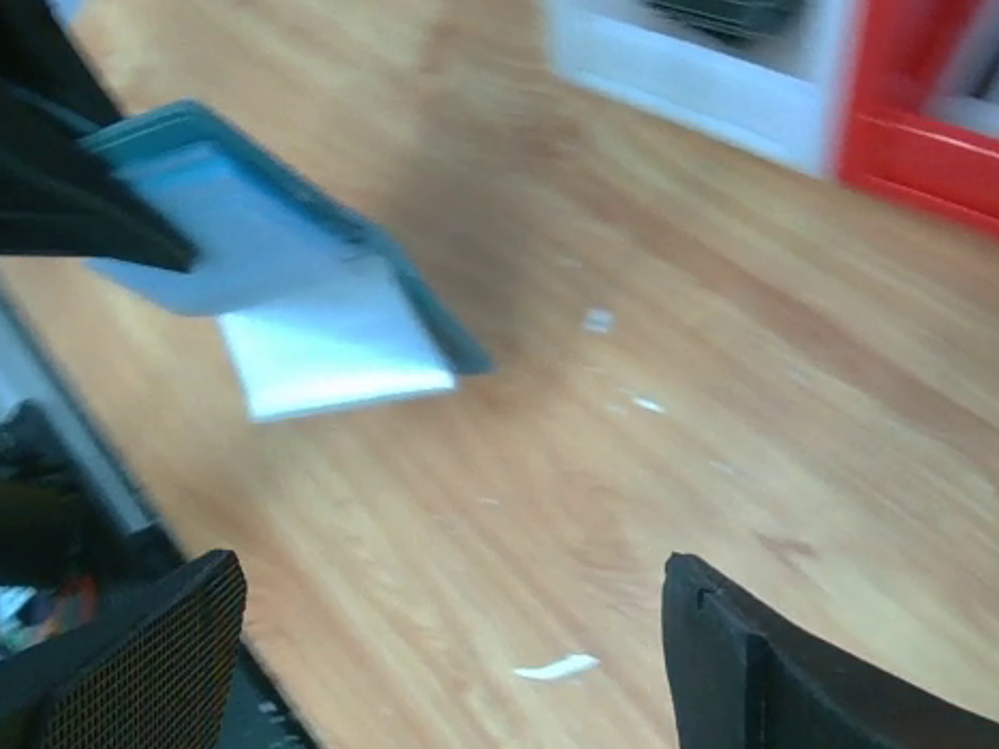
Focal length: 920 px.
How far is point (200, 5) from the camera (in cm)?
53.9
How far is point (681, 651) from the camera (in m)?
0.137
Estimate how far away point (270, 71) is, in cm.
49.7
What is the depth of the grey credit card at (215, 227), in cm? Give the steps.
Physical span ≈ 12.9 cm
Edges: (110, 128), (396, 398)
Span in pixels = √((396 - 110)² + (398 - 128)²) = 393 px
Distance = focal length × physical span / span in pixels = 920 × 12.9 / 393 = 30.2 cm
